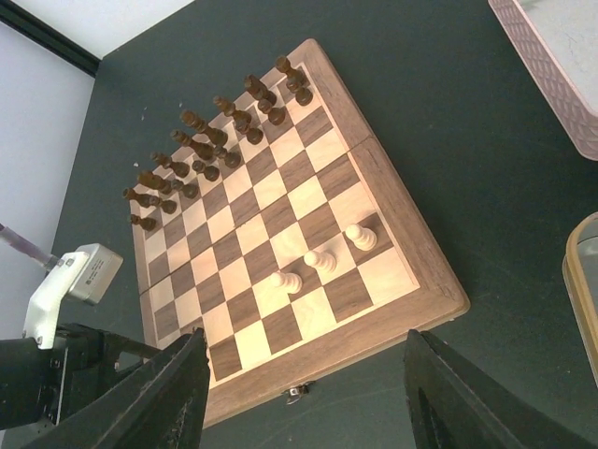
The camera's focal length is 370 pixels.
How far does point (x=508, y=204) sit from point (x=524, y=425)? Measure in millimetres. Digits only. 225
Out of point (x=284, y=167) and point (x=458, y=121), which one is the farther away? point (x=284, y=167)
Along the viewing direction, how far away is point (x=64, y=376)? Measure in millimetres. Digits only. 231
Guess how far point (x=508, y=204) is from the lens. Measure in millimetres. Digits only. 243
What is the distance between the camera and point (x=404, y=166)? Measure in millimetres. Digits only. 292
